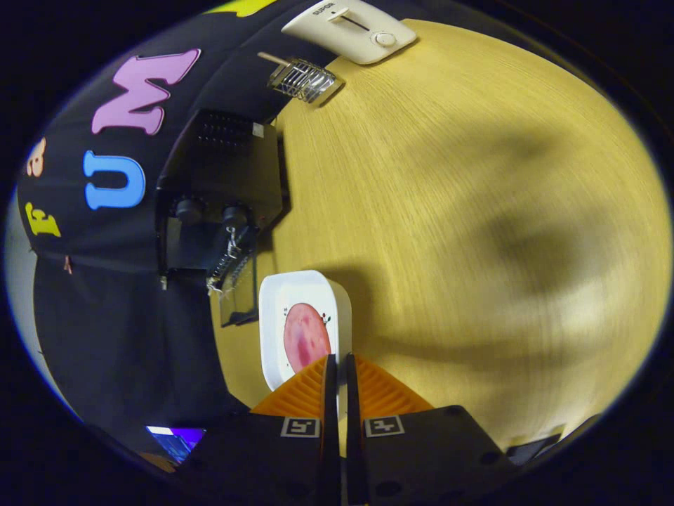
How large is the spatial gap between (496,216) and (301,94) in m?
0.335

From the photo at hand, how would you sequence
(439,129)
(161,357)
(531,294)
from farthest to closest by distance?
(161,357) → (439,129) → (531,294)

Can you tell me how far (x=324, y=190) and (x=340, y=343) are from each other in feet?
0.673

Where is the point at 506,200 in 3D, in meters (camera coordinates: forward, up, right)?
(0.126, 0.044, 0.118)

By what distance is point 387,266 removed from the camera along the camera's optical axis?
0.202 m

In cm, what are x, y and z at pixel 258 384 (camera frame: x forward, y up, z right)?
(42.2, -34.2, -18.3)

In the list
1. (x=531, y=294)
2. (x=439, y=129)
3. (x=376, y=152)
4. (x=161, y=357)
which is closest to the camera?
(x=531, y=294)

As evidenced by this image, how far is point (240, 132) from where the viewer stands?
30.5 centimetres

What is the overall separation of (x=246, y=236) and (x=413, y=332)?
0.282 meters

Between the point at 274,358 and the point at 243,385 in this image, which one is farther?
the point at 243,385

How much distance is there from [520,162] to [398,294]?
163 millimetres

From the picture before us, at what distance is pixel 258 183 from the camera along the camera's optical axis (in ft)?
0.949

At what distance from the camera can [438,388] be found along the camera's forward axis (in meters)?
0.150

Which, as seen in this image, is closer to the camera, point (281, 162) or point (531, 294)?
point (531, 294)

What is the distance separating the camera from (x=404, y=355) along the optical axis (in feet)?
0.593

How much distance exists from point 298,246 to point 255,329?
0.784 feet

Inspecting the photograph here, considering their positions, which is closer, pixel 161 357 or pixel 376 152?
pixel 376 152

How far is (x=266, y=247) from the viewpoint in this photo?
1.253ft

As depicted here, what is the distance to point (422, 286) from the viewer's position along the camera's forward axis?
0.175 meters

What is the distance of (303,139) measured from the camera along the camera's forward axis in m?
0.316

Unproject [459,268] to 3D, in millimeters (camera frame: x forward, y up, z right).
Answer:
(153, -12, 90)

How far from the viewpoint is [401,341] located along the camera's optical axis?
7.25 inches

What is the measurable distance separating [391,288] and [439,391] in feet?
0.389
